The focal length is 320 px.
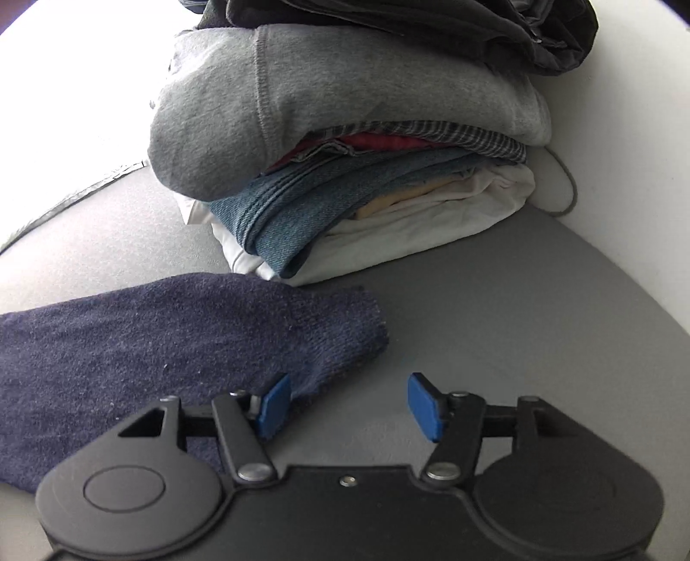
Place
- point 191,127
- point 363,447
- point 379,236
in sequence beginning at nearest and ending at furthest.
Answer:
point 191,127, point 363,447, point 379,236

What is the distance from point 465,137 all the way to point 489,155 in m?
0.058

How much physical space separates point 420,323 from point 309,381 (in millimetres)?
84

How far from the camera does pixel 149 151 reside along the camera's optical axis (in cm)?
10.9

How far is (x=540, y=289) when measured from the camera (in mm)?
233

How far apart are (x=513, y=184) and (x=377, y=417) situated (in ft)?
0.937

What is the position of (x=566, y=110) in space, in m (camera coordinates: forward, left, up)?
(0.228, -0.218, 0.192)

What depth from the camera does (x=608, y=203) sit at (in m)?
0.242

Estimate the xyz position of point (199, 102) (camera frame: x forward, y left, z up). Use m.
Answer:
(0.107, 0.065, 0.084)

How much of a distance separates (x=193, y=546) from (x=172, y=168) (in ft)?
0.442

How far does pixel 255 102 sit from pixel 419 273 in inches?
6.75

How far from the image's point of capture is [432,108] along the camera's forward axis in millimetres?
142

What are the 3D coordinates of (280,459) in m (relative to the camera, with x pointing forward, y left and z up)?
(0.147, 0.036, -0.082)

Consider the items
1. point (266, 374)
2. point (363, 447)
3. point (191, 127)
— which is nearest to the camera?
point (191, 127)

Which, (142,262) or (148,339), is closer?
(148,339)

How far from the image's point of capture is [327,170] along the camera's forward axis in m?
0.183

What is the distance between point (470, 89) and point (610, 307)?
0.741 ft

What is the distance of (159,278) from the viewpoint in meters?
0.231

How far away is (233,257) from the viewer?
218 mm

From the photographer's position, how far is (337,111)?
4.78 inches

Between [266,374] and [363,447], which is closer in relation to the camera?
[363,447]

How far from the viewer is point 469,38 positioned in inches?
4.57
